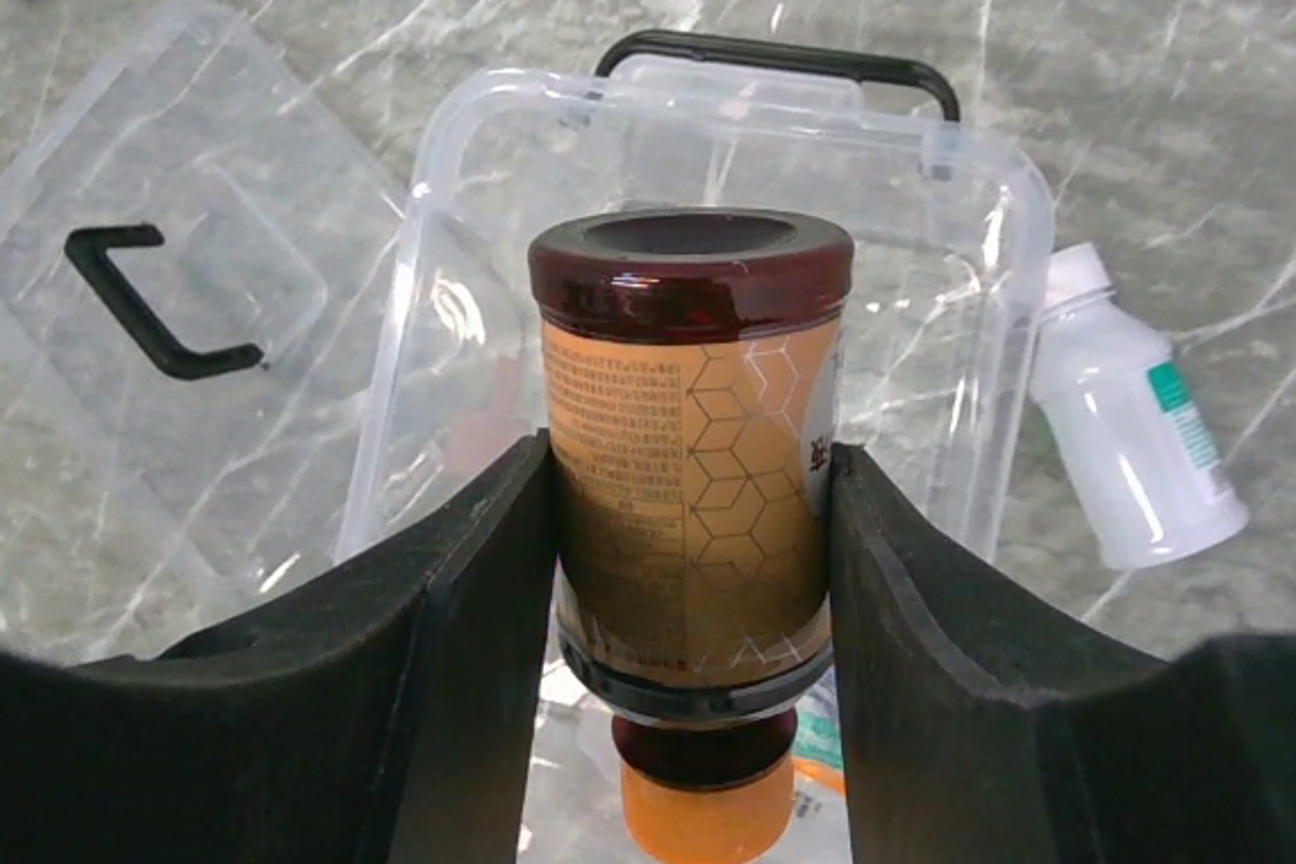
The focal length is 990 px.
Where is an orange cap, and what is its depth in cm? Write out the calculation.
Location: (703, 831)
Edge pixels: (627, 818), (793, 811)
Apparent span = sqrt((793 - 627)^2 + (818 - 811)^2) = 166 px
Real span: about 2.6 cm
Distance = focal length * real span / apparent span = 990 * 2.6 / 166 = 15.5 cm
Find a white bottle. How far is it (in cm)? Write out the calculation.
Location: (1165, 510)
Edge pixels: (1055, 436), (1181, 377)
Apparent span = sqrt((1181 - 1055)^2 + (436 - 377)^2) = 139 px
Real span: about 4.1 cm
Distance = focal length * real span / apparent span = 990 * 4.1 / 139 = 29.2 cm
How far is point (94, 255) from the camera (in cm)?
36.8
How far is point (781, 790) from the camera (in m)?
0.15
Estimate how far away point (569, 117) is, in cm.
27.5
